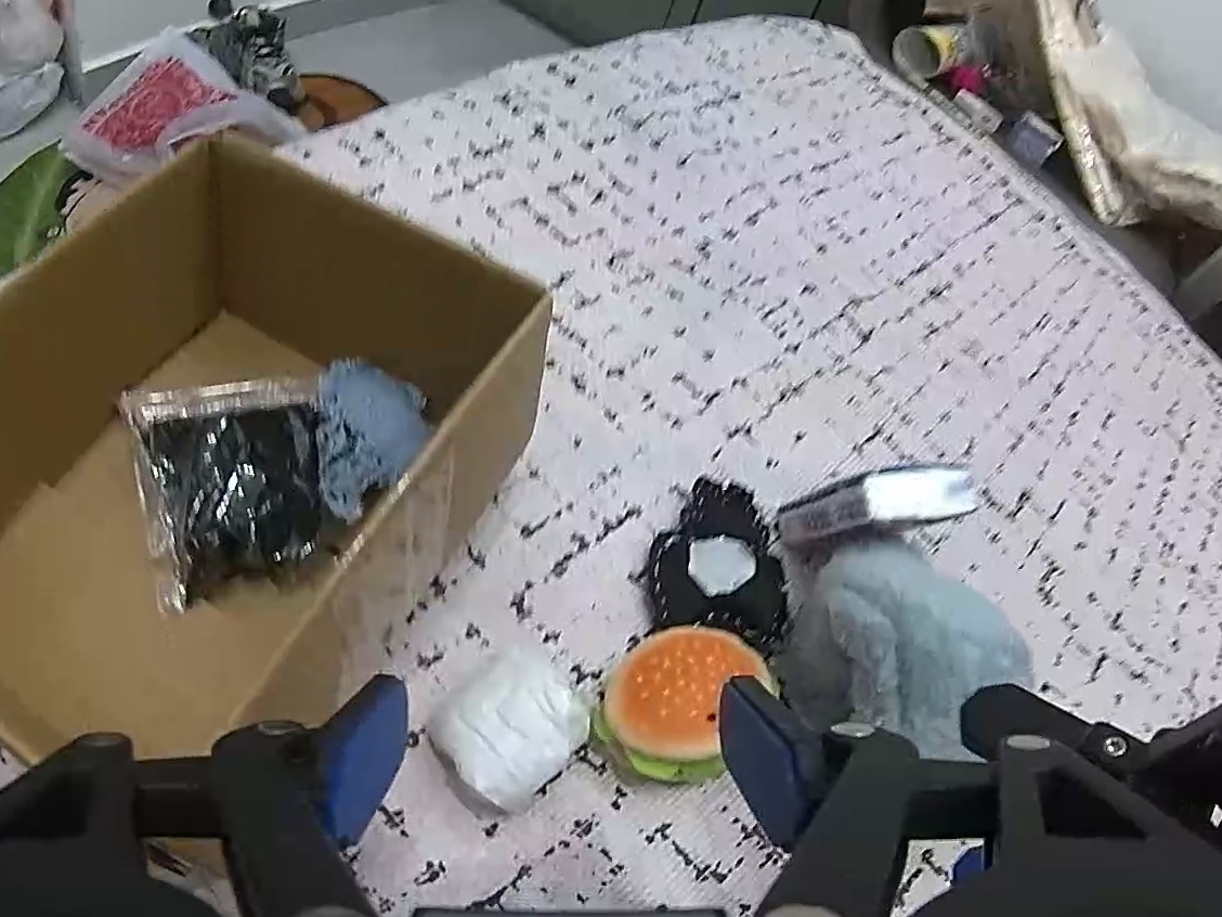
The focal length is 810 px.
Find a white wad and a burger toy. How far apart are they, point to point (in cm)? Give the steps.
White wad: at (508, 728), depth: about 23.6 cm
Burger toy: at (685, 699), depth: about 24.7 cm
Difference in the image plane: about 5.5 cm
Depth difference = 24.7 - 23.6 = 1.1 cm
Straight-line distance = sqrt(difference in the image plane^2 + depth difference^2) = sqrt(5.5^2 + 1.1^2) = 5.6 cm
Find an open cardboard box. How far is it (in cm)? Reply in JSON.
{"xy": [381, 558], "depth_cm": 20.5}
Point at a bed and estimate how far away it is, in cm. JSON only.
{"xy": [847, 233], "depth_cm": 45.8}
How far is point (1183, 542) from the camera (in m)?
0.38
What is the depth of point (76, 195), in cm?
92.2
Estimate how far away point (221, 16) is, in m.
1.08
